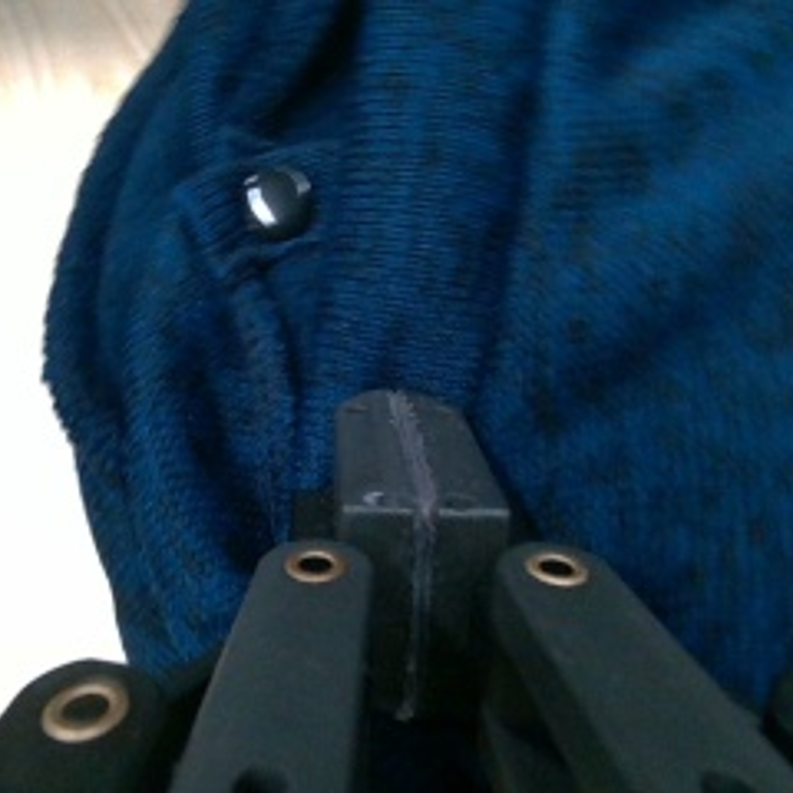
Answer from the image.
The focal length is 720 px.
(1) Left or right: which way does the knit travel to reach the dark button in this shot?
Solution: left
(2) Does the dark button stay within the width that fits between gripper fingers opened to 1 inch?
Solution: yes
